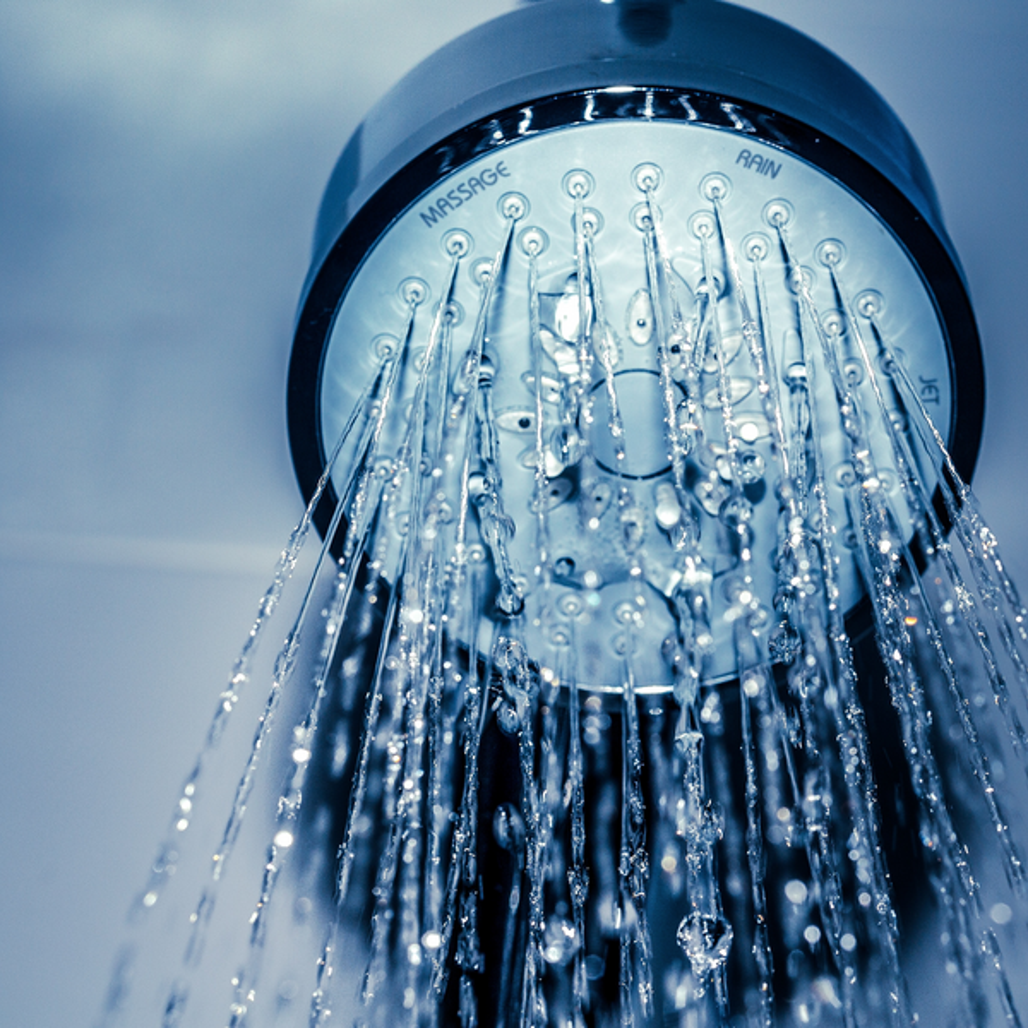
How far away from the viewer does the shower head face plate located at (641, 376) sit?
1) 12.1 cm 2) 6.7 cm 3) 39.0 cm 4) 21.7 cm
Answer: 4
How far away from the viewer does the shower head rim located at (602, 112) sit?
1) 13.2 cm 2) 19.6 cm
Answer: 2
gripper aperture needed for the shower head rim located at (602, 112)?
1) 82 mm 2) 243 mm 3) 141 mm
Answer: 1
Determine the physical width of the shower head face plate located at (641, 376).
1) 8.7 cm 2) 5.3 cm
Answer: 1
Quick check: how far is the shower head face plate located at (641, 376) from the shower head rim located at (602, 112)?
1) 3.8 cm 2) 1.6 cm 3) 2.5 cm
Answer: 1
